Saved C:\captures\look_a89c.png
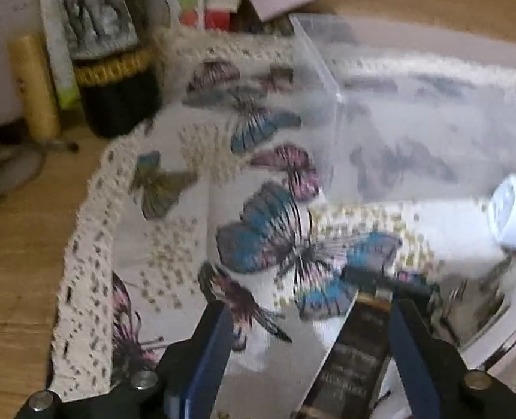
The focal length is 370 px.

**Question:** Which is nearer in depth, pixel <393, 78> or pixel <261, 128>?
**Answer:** Pixel <261, 128>.

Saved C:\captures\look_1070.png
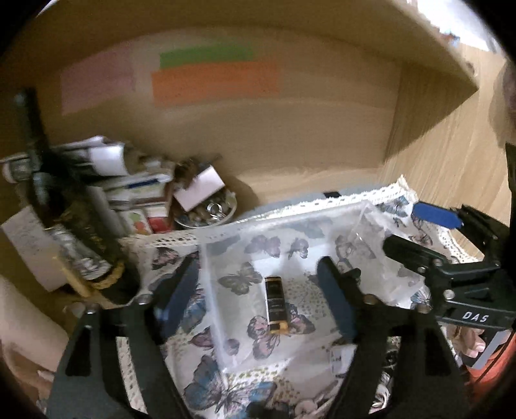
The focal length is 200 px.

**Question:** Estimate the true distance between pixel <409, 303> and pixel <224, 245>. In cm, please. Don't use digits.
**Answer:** Thirty-one centimetres.

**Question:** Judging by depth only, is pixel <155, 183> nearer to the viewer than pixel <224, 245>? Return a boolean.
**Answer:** True

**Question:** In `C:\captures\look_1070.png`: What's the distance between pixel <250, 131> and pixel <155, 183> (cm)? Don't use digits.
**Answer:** Eighteen centimetres.

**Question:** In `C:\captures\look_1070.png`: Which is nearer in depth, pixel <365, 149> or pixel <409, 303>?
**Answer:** Pixel <409, 303>.

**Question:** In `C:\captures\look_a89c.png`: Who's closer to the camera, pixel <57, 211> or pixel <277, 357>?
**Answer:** Pixel <277, 357>.

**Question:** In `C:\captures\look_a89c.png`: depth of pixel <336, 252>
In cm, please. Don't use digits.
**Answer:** Nineteen centimetres.

